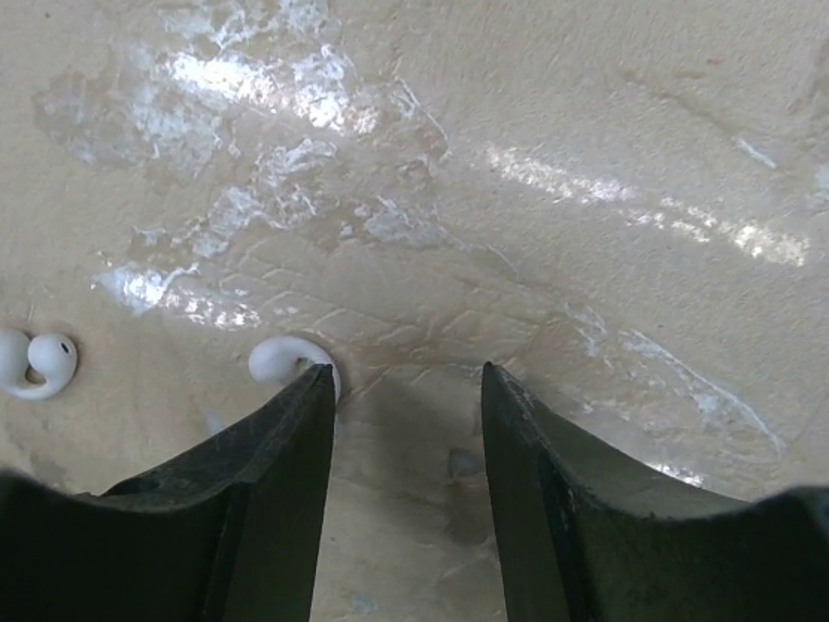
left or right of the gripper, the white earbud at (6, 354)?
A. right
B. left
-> B. left
